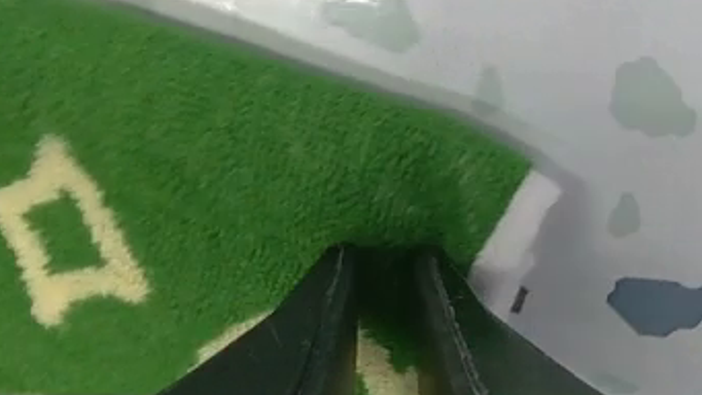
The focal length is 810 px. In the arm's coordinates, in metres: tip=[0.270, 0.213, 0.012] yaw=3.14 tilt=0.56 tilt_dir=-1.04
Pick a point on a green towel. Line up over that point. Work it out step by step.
Green towel: pixel (9, 188)
Going straight down, the gripper lands at: (385, 268)
Error right in the picture ≈ -0.078 m
Error up in the picture ≈ 0.008 m
Picture right, in the arm's axes = (cos(yaw), sin(yaw)) = (cos(3.14), sin(3.14)) = (-1.000, 0.002)
Picture up, in the arm's axes = (-sin(yaw), cos(yaw)) = (-0.002, -1.000)
Move = error right × picture right + error up × picture up = -0.078 × (-1.000, 0.002) + 0.008 × (-0.002, -1.000) = (0.078, -0.008) m
Goal = tip + move = (0.270, 0.213) + (0.078, -0.008) = (0.348, 0.205) m
Distance to move = √(0.078² + (-0.008)²) = 0.078 m
Lined up already (within 0.02 m)? 0.078 ≥ 0.02, so no
